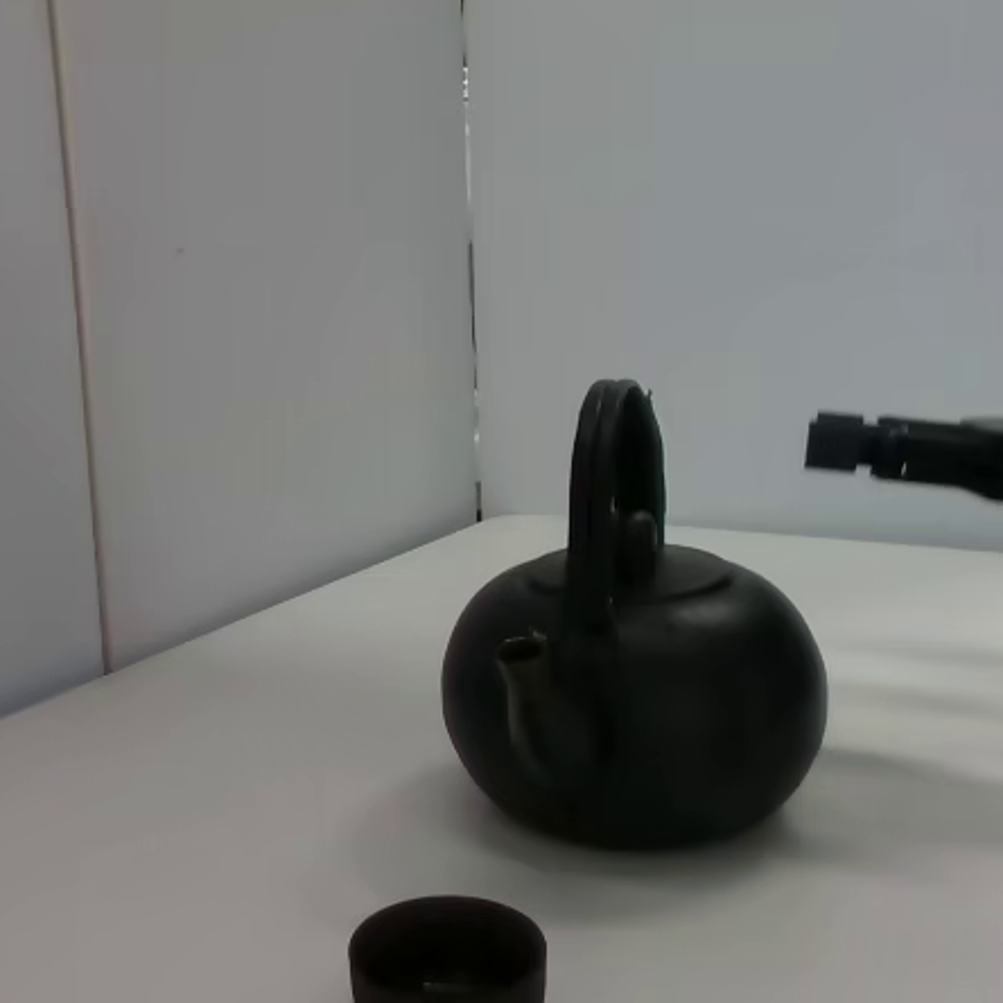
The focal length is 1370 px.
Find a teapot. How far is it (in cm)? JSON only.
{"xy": [633, 687], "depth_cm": 43.9}
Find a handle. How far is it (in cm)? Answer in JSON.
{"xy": [620, 484], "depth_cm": 47.5}
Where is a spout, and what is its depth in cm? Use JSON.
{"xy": [559, 742], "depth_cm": 41.9}
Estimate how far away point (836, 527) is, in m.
0.892
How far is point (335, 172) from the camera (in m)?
0.834
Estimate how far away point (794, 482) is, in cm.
90.0
